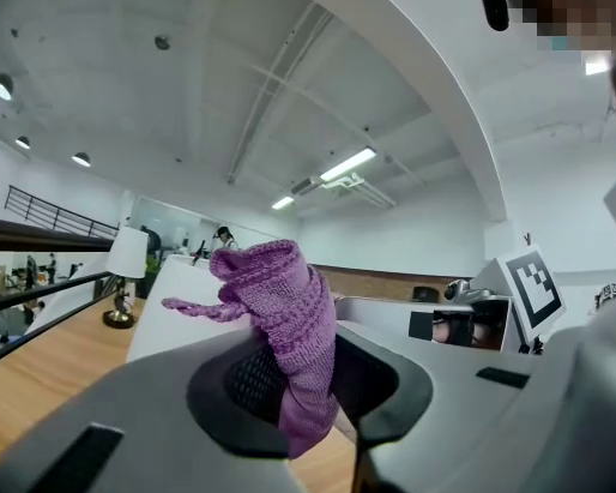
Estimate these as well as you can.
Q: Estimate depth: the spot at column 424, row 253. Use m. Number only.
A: 2.92
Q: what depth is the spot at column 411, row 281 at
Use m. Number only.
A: 3.12
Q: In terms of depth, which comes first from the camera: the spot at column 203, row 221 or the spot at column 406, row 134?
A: spot at column 406, row 134
